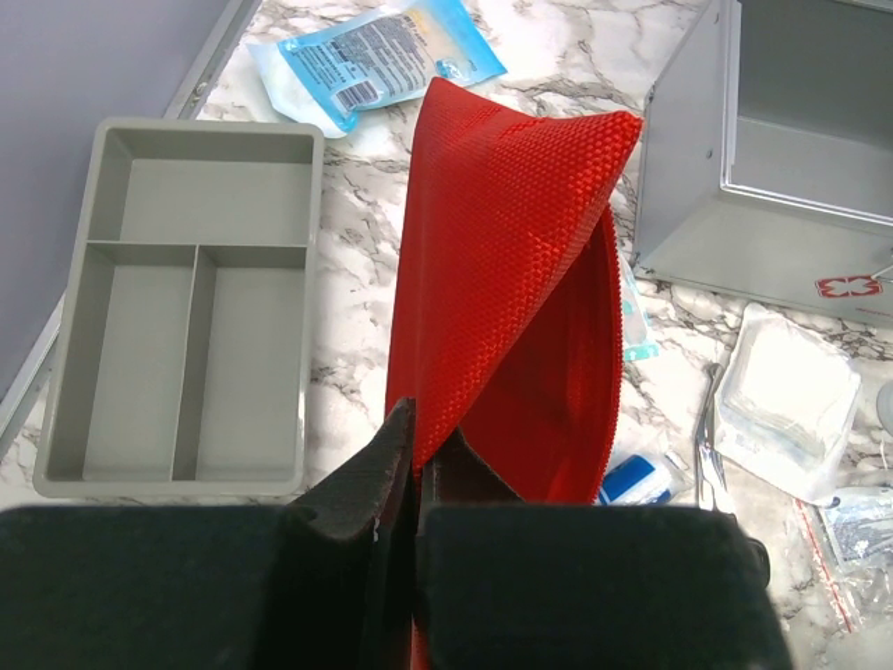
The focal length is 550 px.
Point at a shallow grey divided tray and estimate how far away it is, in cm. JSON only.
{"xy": [177, 391], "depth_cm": 34.0}
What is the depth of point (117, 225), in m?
0.361
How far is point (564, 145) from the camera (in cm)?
8.8
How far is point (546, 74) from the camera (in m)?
0.428
